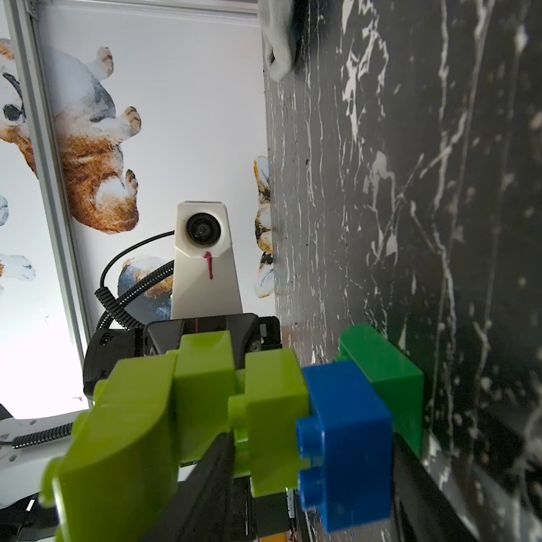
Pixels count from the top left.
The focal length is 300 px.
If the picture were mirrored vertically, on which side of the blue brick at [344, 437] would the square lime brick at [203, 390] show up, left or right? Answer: Left.
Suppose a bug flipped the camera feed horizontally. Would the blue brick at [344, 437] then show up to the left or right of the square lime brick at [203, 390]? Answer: Left.
